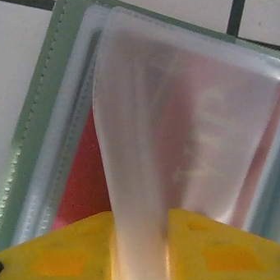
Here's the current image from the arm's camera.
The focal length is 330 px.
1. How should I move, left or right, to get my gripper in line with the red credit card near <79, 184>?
left
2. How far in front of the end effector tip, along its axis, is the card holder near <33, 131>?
2.6cm
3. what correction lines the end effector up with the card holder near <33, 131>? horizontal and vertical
3.6cm to the left and 1.7cm up
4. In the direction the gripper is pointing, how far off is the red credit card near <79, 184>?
1.6cm
